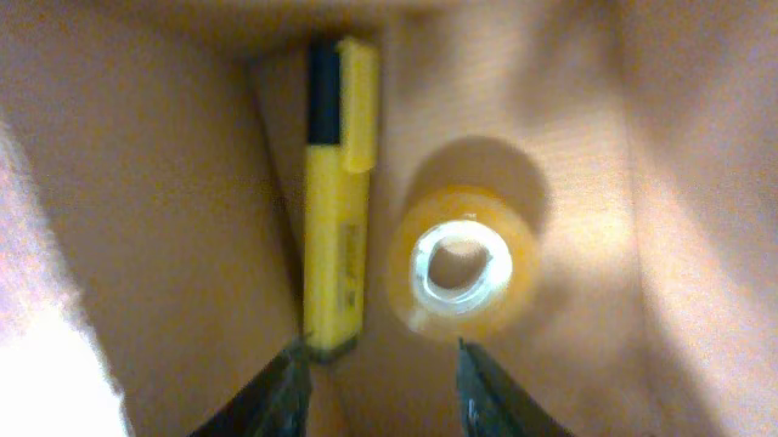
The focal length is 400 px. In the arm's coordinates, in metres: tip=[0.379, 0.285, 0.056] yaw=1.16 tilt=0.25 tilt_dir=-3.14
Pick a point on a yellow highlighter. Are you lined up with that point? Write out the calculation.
Yellow highlighter: at (344, 58)
Where the gripper would land: (403, 267)
Error right in the picture ≈ -0.020 m
Error up in the picture ≈ 0.079 m
Picture right, in the arm's axes = (cos(yaw), sin(yaw)) = (cos(1.16), sin(1.16)) = (0.399, 0.917)
Picture up, in the arm's axes = (-sin(yaw), cos(yaw)) = (-0.917, 0.399)
Move = error right × picture right + error up × picture up = -0.020 × (0.399, 0.917) + 0.079 × (-0.917, 0.399) = (-0.080, 0.013) m
Target = tip + move = (0.379, 0.285) + (-0.080, 0.013) = (0.299, 0.298) m
Length of the move = √((-0.080)² + 0.013²) = 0.081 m
Lined up (within 0.02 m)? 0.081 ≥ 0.02, so no
